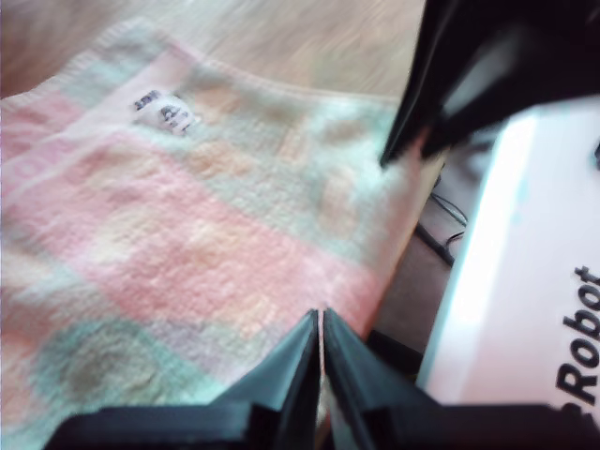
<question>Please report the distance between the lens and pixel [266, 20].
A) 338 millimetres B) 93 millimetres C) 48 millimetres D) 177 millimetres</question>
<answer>A) 338 millimetres</answer>
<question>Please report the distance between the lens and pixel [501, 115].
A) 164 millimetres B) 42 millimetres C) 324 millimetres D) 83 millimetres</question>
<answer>A) 164 millimetres</answer>
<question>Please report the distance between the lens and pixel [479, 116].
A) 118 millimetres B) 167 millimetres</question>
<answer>B) 167 millimetres</answer>
